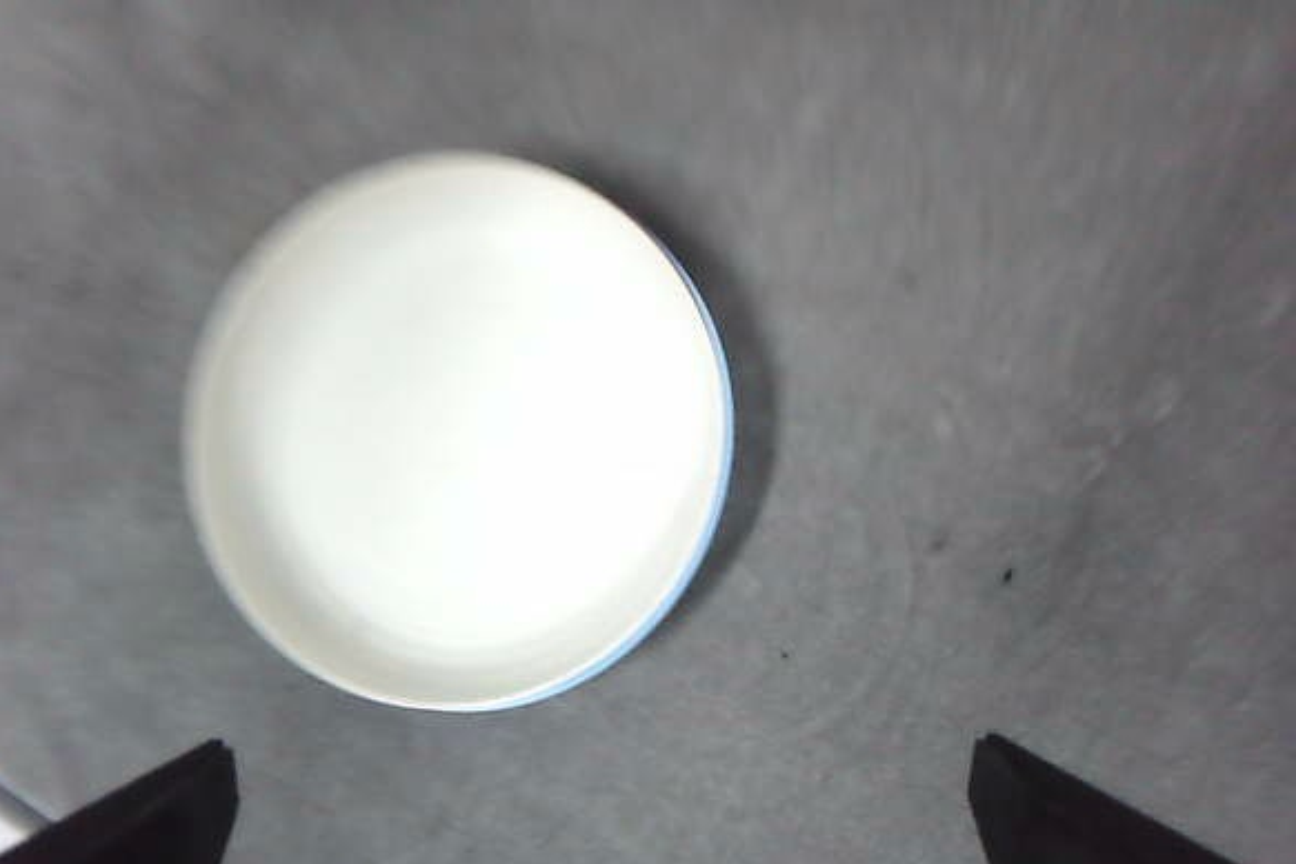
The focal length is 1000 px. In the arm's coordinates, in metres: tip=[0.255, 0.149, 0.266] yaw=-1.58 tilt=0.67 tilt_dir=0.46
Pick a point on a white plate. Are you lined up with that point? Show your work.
White plate: at (456, 429)
Going straight down, the gripper lands at: (830, 761)
Gap right in the picture: about -0.136 m
Gap up in the picture: about 0.124 m
Picture right, in the arm's axes = (cos(yaw), sin(yaw)) = (cos(-1.58), sin(-1.58)) = (-0.009, -1.000)
Picture up, in the arm's axes = (-sin(yaw), cos(yaw)) = (1.000, -0.009)
Move = gap right * picture right + gap up * picture up = -0.136 * (-0.009, -1.000) + 0.124 * (1.000, -0.009) = (0.125, 0.135) m
Target = tip + move = (0.255, 0.149) + (0.125, 0.135) = (0.380, 0.284) m
Length of the move = sqrt(0.125^2 + 0.135^2) = 0.184 m
Lined up (within 0.02 m)? 0.184 >= 0.02, so no
